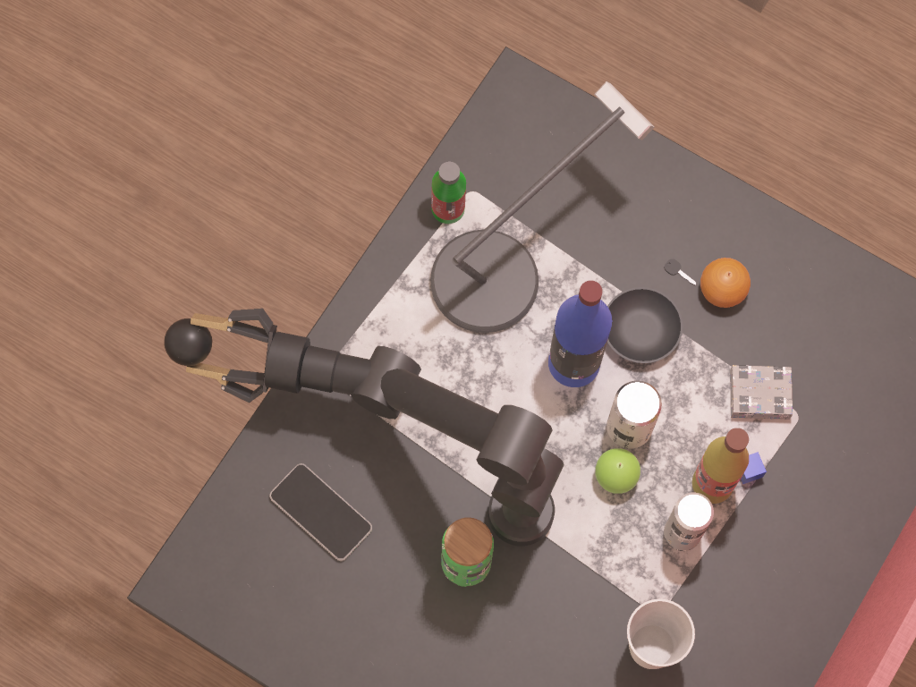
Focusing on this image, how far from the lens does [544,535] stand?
274.6cm

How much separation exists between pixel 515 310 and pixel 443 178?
224mm

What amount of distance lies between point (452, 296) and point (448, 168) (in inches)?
7.56

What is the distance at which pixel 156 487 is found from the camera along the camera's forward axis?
11.914ft

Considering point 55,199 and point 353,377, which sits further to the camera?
point 55,199

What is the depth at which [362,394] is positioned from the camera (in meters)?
2.673

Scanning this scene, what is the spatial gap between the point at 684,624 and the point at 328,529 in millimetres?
513

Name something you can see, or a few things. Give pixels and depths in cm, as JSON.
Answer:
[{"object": "bowl", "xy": [644, 325], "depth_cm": 286.1}, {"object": "jar", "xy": [467, 552], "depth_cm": 261.2}]

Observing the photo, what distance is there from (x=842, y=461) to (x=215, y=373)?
2.953 ft

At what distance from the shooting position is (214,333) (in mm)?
3729

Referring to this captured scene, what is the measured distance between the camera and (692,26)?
3.954 m

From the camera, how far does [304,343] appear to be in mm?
2697

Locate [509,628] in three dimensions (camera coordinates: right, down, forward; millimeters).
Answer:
(71, 395, 2723)

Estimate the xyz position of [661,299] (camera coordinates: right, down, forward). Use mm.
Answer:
(296, -64, 2857)

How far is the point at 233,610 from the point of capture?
2.724 meters

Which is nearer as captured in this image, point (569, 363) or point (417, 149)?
point (569, 363)

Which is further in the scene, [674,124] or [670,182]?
[674,124]

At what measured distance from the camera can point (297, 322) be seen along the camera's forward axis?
12.265 feet
